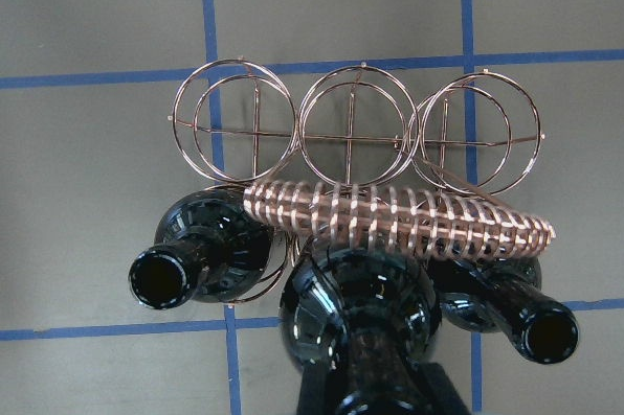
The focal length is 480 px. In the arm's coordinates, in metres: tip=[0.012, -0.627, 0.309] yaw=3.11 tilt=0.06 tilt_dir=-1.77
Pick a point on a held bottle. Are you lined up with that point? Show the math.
Held bottle: at (361, 310)
Where the gripper would land: (348, 265)
Gap right in the picture ≈ -0.002 m
Gap up in the picture ≈ 0.022 m (measured parallel to the ground, though from here the point appears below the landing spot)
Picture right, in the arm's axes = (cos(yaw), sin(yaw)) = (cos(3.11), sin(3.11)) = (-1.000, 0.032)
Picture up, in the arm's axes = (-sin(yaw), cos(yaw)) = (-0.032, -1.000)
Move = gap right × picture right + gap up × picture up = -0.002 × (-1.000, 0.032) + 0.022 × (-0.032, -1.000) = (0.001, -0.022) m
New position = tip + move = (0.012, -0.627) + (0.001, -0.022) = (0.013, -0.649) m
Distance to move = √(0.001² + (-0.022)²) = 0.022 m
Lined up (within 0.02 m)? 0.022 ≥ 0.02, so no
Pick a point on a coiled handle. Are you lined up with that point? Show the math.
Coiled handle: at (420, 221)
Where the gripper would land: (348, 265)
Gap right in the picture ≈ 0.012 m
Gap up in the picture ≈ 0.058 m
Picture right, in the arm's axes = (cos(yaw), sin(yaw)) = (cos(3.11), sin(3.11)) = (-1.000, 0.032)
Picture up, in the arm's axes = (-sin(yaw), cos(yaw)) = (-0.032, -1.000)
Move = gap right × picture right + gap up × picture up = 0.012 × (-1.000, 0.032) + 0.058 × (-0.032, -1.000) = (-0.014, -0.058) m
New position = tip + move = (0.012, -0.627) + (-0.014, -0.058) = (-0.002, -0.685) m
Distance to move = √((-0.014)² + (-0.058)²) = 0.060 m
Lined up (within 0.02 m)? 0.060 ≥ 0.02, so no
